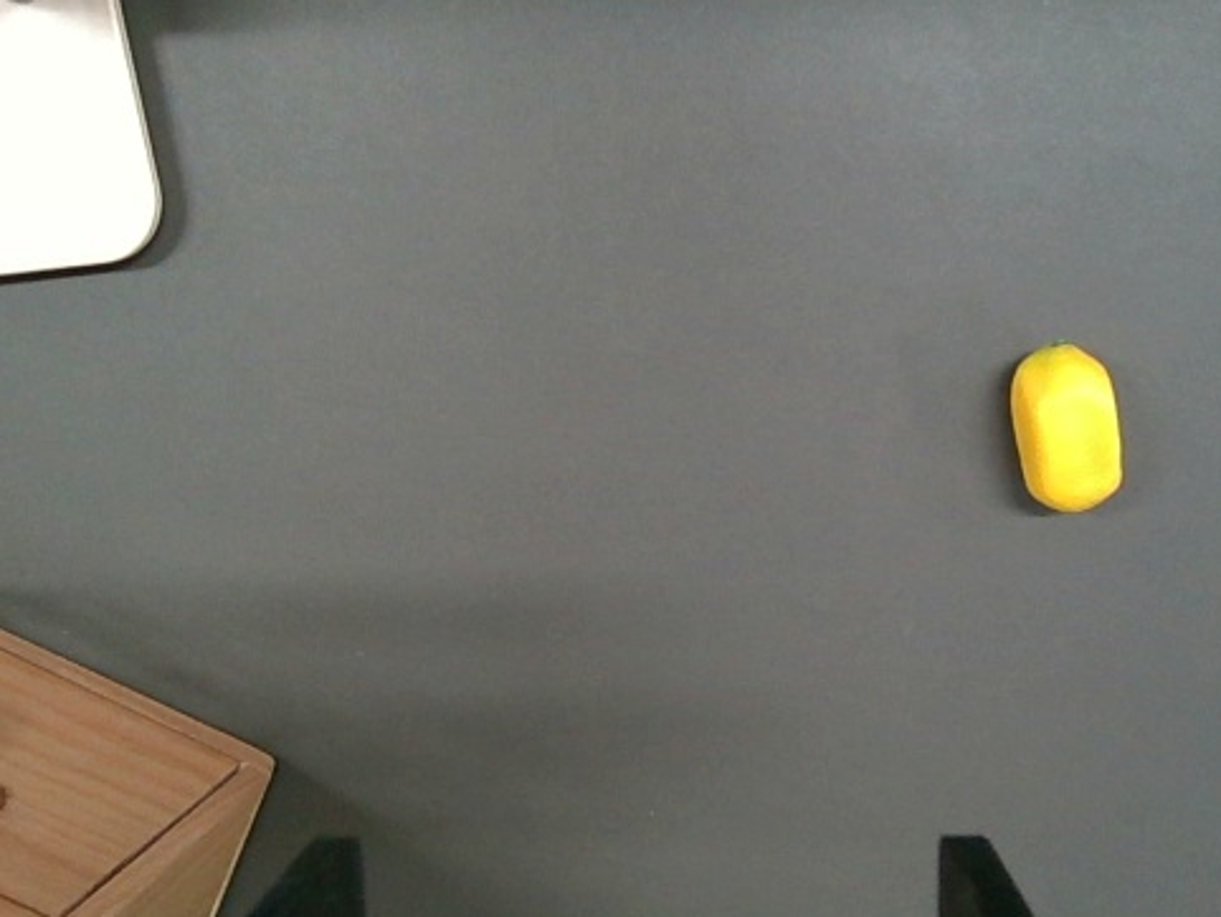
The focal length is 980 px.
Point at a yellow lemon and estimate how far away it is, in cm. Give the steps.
Pixel: (1062, 398)
Opposite edges: (1056, 345), (1076, 509)
Span in the image = sqrt((1076 - 1056)**2 + (509 - 345)**2) = 165 px
True span ~ 7.9 cm
Distance = focal length * true span / span in the image = 980 * 7.9 / 165 = 46.9 cm
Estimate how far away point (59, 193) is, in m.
0.50
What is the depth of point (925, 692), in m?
0.54
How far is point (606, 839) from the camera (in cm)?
56.7
